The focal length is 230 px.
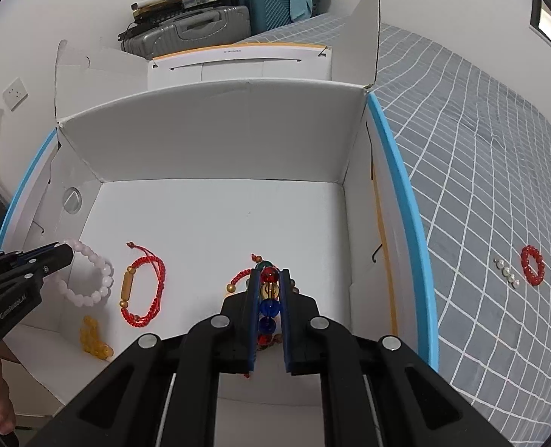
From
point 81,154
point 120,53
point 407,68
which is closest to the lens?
point 81,154

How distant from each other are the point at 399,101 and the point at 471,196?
0.259 metres

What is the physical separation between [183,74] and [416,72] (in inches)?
25.67

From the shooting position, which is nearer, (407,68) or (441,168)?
(441,168)

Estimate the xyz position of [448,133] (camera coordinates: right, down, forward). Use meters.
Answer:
(0.342, -0.177, 0.341)

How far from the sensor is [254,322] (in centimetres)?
7.7

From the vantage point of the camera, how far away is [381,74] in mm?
466

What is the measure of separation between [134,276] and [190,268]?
0.214 ft

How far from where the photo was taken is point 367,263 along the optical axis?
6.08 inches

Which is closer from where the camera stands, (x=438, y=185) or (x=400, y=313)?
(x=400, y=313)

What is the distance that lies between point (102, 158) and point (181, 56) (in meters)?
0.252

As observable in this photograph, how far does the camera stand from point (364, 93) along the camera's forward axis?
15.0cm

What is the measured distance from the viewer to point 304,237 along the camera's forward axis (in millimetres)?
219

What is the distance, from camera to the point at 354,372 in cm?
5.0

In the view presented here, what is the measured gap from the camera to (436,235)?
0.718 feet

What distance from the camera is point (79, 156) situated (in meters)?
0.212

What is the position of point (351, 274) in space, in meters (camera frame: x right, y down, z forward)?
(0.069, 0.046, 0.199)
